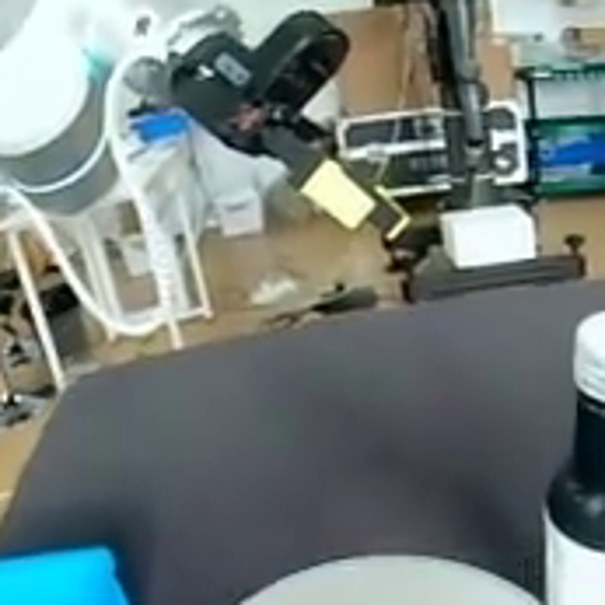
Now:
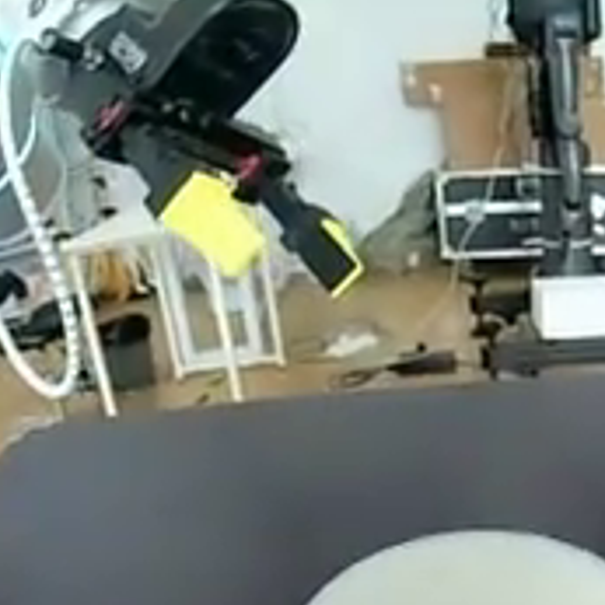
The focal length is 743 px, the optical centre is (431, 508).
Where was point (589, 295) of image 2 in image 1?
[497, 224]
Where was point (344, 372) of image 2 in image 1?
[271, 317]
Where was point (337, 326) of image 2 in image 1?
[257, 275]
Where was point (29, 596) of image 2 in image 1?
[156, 487]
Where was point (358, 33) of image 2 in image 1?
out of view
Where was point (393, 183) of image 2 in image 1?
hidden
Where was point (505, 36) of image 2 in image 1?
out of view
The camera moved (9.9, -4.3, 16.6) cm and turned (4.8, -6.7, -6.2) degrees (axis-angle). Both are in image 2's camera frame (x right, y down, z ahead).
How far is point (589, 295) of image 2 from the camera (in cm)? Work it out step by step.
In image 1: (497, 224)
Lens distortion: too large to triangulate
Depth ~ 232.2 cm
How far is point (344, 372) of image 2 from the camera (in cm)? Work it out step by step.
In image 1: (271, 317)
Lens distortion: too large to triangulate
Depth ~ 272.3 cm
